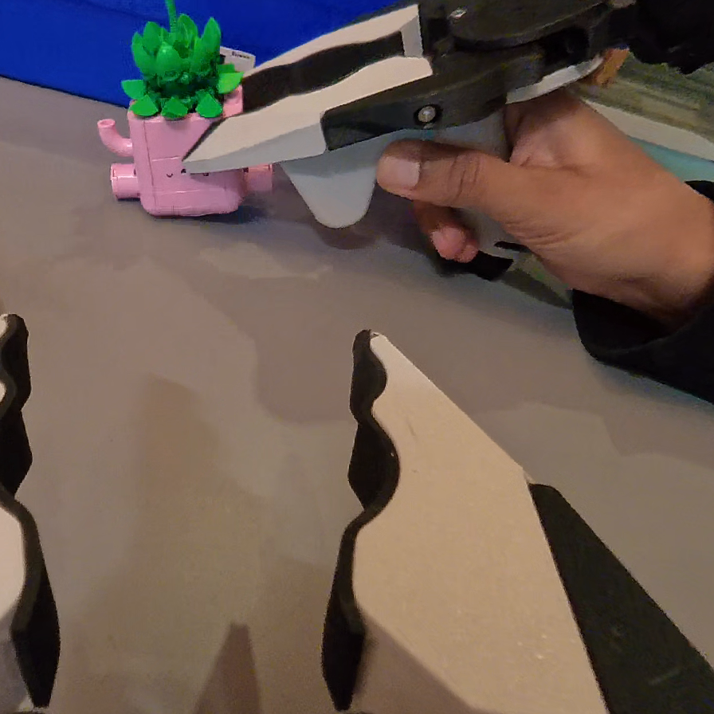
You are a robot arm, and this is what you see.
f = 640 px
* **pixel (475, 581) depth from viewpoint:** 3.1 in.
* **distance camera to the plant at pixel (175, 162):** 10.6 in.
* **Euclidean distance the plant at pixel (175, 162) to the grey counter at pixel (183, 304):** 2.5 in.
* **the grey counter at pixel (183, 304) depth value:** 10.1 in.
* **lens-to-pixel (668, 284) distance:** 11.8 in.
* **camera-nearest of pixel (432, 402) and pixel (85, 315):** Pixel (432, 402).
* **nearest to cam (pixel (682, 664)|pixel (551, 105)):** Pixel (682, 664).
